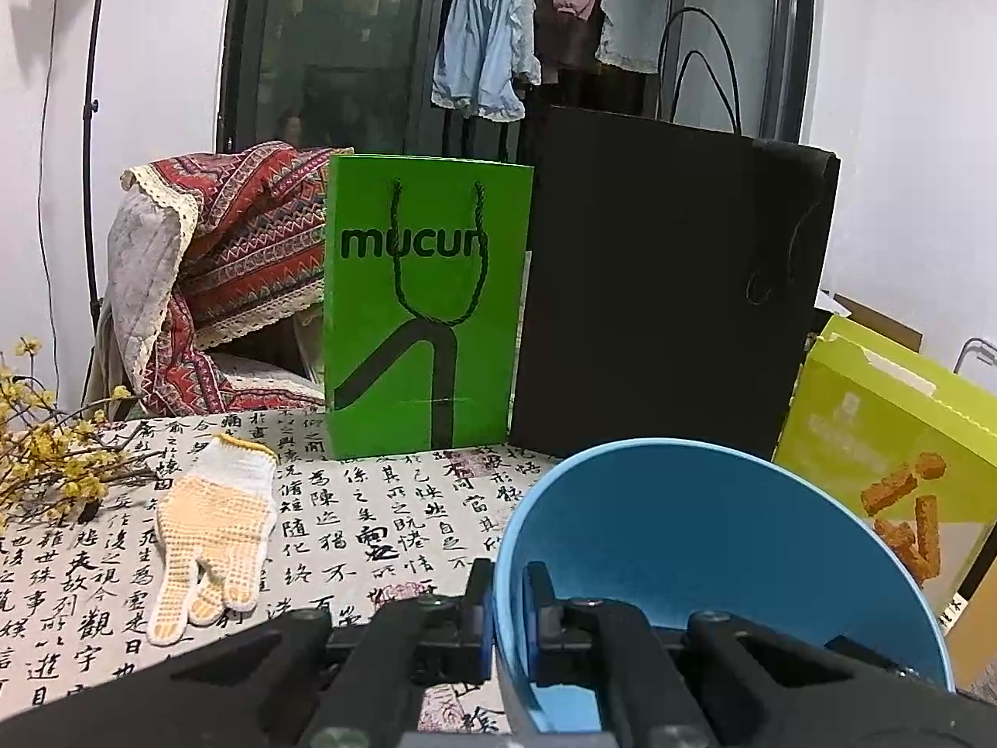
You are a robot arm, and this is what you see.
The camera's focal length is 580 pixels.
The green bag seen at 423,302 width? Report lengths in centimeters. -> 18.3 centimeters
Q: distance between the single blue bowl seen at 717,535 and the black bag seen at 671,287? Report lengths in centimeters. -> 32.9 centimeters
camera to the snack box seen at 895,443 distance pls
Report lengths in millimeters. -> 396 millimeters
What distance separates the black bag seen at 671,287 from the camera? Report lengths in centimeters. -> 48.9 centimeters
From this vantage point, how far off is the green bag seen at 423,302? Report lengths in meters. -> 0.502 meters
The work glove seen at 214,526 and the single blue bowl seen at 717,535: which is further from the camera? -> The work glove
